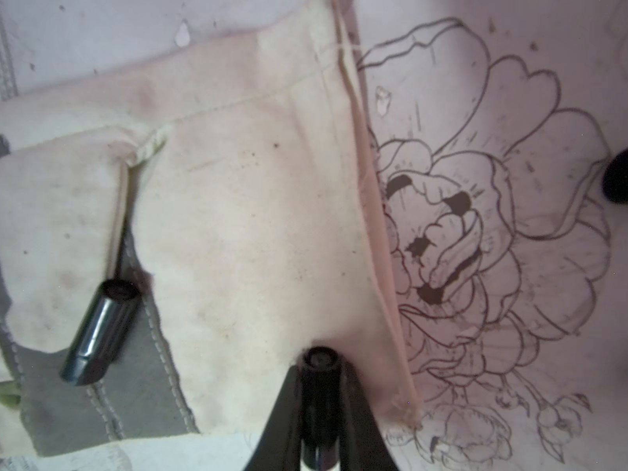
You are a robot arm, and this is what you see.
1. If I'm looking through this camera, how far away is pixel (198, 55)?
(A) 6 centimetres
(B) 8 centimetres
B
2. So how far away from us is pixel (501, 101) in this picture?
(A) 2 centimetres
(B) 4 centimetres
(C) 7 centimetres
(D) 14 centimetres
C
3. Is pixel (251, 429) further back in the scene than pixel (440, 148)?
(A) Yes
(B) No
A
